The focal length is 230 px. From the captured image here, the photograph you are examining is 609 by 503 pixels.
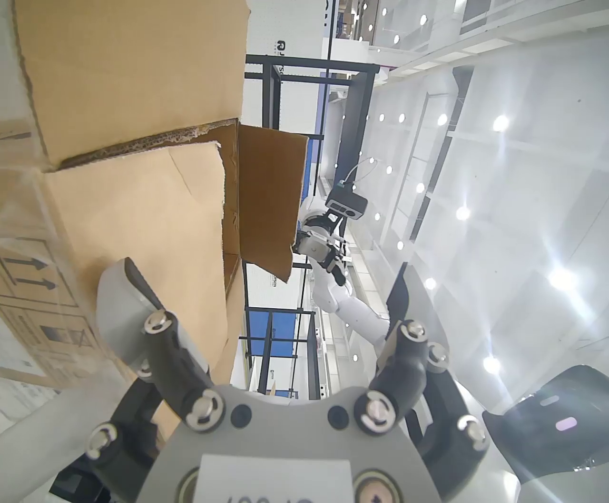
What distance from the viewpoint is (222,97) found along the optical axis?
0.713 ft

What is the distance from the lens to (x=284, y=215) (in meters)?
0.371

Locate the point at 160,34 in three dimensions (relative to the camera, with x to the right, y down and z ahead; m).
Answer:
(-0.063, -0.107, 0.101)

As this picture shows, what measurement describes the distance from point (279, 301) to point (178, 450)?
3.801 meters

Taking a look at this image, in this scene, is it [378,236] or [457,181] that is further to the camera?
[378,236]

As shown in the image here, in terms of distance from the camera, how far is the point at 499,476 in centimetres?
33.3

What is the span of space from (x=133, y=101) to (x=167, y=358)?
4.27 inches

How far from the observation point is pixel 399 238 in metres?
5.454

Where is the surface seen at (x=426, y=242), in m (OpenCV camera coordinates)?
(2.966, -0.295, 4.909)

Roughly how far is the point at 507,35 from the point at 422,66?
1421 millimetres

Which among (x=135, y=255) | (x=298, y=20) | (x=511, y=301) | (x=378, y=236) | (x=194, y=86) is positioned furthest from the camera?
(x=378, y=236)

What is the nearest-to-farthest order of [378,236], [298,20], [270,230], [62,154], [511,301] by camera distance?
[62,154], [270,230], [298,20], [511,301], [378,236]

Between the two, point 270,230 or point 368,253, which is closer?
point 270,230

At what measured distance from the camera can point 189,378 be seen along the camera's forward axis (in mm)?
69

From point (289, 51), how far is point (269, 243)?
282.6 cm

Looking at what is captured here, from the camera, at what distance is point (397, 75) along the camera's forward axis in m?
4.351

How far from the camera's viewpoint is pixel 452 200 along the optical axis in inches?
173.37

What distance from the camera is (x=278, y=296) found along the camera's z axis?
146.97 inches

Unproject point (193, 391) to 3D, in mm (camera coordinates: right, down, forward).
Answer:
(-29, 40, 66)

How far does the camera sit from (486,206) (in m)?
3.857

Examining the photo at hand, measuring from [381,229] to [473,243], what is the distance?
214.9cm

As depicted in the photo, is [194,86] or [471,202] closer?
[194,86]

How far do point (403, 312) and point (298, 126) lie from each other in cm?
304.4
